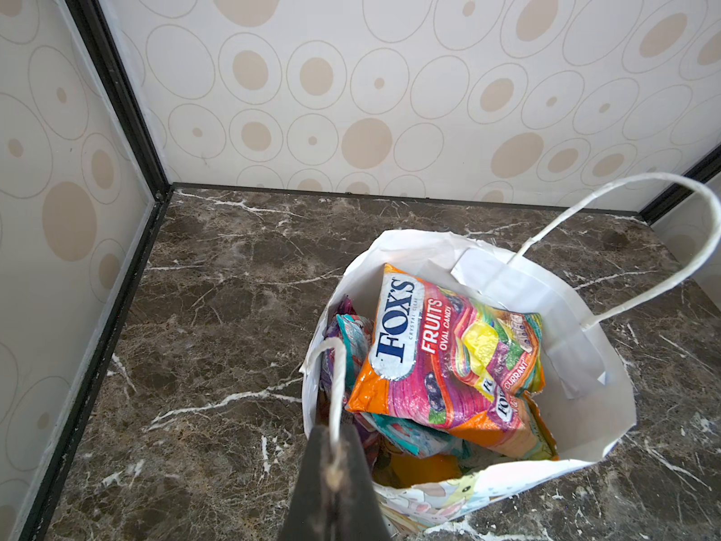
Q: Is the surface at 21,158 in excess of 20 centimeters from the lens? Return a boolean.
A: True
Q: What distance separates the surface at 216,193 from the camera? Give it in centimetres.
A: 60.9 centimeters.
Q: So how far away from us is the surface at 100,362 in this picture? Give it in centimetres.
A: 42.9 centimeters.
Q: Estimate how far from the lens the surface at 648,278 is. Give it in centimetres.
A: 69.4 centimeters.
Q: Okay, the surface at 426,443 versus the surface at 526,87: which one's closer to the camera?
A: The surface at 426,443.
Q: Can you measure the surface at 426,443 to the surface at 21,158? Give it in centimetres.
A: 50.9 centimeters.
Q: I want to know how far the surface at 285,156 is from the camera. Give it in centimetres.
A: 62.4 centimeters.
